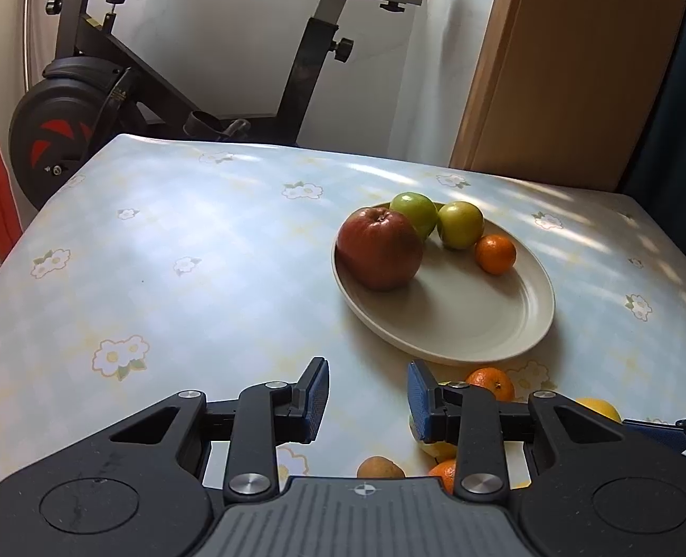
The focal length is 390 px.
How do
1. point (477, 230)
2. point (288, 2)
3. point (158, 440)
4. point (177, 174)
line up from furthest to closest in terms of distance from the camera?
point (288, 2) > point (177, 174) > point (477, 230) > point (158, 440)

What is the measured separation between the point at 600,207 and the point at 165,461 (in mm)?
631

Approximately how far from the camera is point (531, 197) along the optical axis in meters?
0.484

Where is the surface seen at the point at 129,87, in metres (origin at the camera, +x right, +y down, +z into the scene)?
(-0.462, -0.401, 0.682)

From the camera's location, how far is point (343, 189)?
16.92 inches

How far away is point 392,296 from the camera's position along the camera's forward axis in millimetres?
313

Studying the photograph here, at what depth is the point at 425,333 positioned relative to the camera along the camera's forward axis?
0.289 m

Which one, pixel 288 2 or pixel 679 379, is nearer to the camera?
pixel 679 379

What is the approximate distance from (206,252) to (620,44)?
0.612m

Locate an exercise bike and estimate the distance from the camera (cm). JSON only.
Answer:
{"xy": [110, 92], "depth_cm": 66.9}

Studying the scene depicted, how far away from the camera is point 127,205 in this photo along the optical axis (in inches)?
14.48

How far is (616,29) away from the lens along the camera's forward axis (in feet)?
1.235

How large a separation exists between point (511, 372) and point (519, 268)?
0.376ft

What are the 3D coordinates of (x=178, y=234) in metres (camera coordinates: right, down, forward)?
(-0.153, -0.040, 0.342)

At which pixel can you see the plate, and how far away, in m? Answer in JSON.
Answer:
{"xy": [469, 318], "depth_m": 0.305}

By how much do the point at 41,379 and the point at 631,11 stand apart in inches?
30.90

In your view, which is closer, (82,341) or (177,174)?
(82,341)

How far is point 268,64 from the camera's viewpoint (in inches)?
41.89

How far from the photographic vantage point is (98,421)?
0.665 ft
